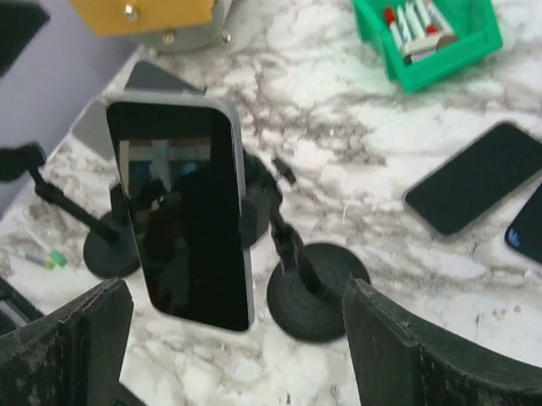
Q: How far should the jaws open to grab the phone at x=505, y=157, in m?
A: Measured across, the phone at x=505, y=157 comes to 0.069 m.
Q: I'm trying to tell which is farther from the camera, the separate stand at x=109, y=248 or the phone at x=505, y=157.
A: Between the phone at x=505, y=157 and the separate stand at x=109, y=248, the one that lies farther from the camera is the separate stand.
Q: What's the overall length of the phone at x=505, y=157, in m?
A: The object referred to as the phone at x=505, y=157 is roughly 0.143 m long.
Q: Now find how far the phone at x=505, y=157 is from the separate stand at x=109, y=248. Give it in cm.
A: The separate stand at x=109, y=248 and the phone at x=505, y=157 sit about 49.3 cm from each other.
